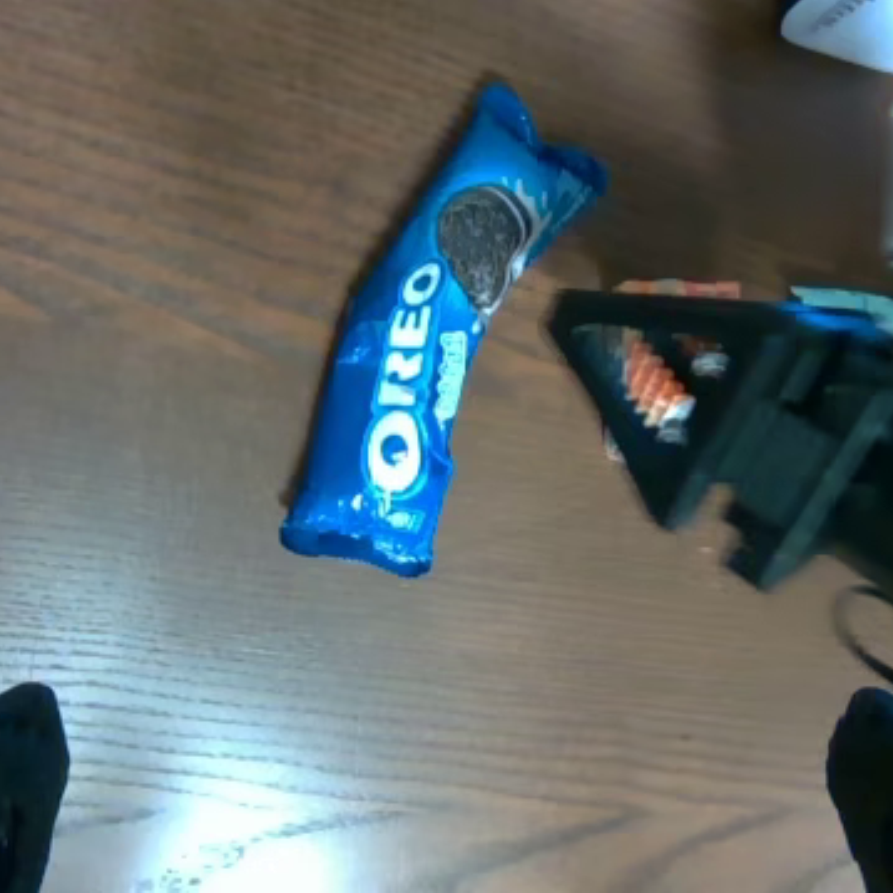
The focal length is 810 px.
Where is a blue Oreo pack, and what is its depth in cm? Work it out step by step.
Pixel: (518, 185)
Endpoints: (334, 555), (534, 124)
Apparent span = sqrt((534 - 334)**2 + (555 - 124)**2) = 475 px
True span ~ 18.7 cm
Depth = focal length * true span / apparent span = 810 * 18.7 / 475 = 31.9 cm
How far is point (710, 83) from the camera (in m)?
0.356
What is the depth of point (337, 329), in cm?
32.0
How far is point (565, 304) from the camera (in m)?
0.253
